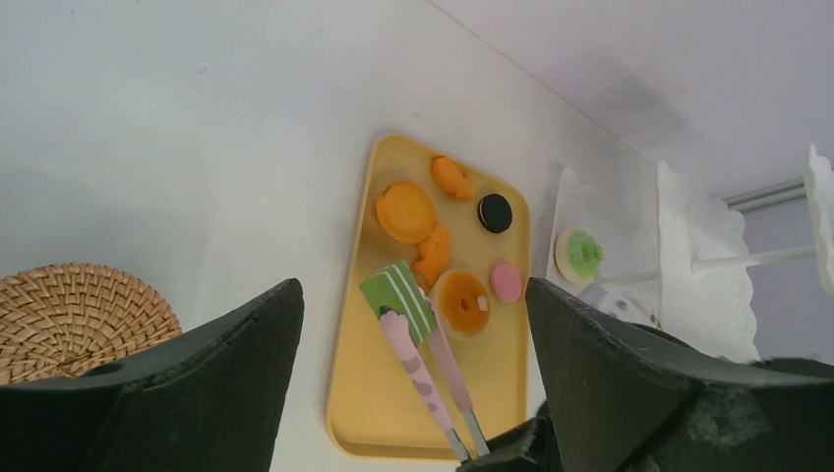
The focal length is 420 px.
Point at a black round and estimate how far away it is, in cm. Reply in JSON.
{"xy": [494, 206], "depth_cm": 49.9}
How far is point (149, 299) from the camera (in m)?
0.219
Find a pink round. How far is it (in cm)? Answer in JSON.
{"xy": [505, 277], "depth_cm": 48.6}
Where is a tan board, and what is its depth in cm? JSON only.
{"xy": [381, 425], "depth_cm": 36.4}
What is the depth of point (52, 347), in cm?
19.3
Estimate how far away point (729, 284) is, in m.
0.495
